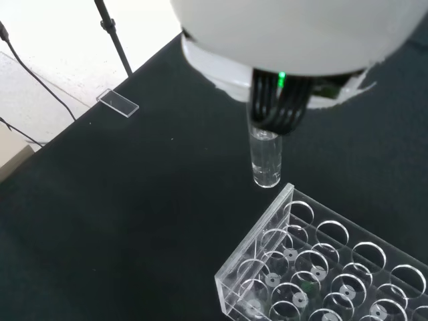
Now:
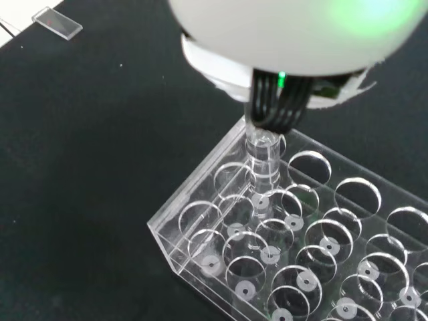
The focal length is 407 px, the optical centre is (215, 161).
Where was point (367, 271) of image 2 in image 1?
[377, 313]
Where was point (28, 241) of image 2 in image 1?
[106, 286]
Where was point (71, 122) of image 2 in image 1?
[134, 187]
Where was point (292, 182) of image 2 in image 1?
[318, 242]
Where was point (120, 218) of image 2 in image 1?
[178, 267]
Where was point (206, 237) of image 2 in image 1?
[248, 284]
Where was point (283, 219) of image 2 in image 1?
[310, 269]
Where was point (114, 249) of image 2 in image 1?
[174, 293]
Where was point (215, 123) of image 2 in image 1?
[250, 188]
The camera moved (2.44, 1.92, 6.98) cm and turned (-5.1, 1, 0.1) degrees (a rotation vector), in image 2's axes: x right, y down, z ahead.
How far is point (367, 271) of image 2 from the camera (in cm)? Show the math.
Same point in image 1: (377, 313)
Lens distortion: small
Corrected for the turn = (377, 313) rotated by (5.1, -1, -0.1) degrees = (365, 272)
Disparity in x = 365 − 367 = -2 px, too small to triangulate
Depth by eye ≈ 22.7 cm
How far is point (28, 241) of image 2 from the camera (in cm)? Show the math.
Same point in image 1: (106, 286)
Lens distortion: small
Corrected for the turn = (106, 286) rotated by (5.1, -1, -0.1) degrees = (101, 248)
Disparity in x = 101 − 28 = 73 px
Pixels from centre = 101 − 215 = -114 px
Depth = (focal length × move right − pixels from centre × move ahead) ÷ disparity = (407 × 2.44 − (-114) × 6.98) ÷ 73 = (993.08 − (-795.72)) ÷ 73 = 1788.8 ÷ 73 = 24.5 cm
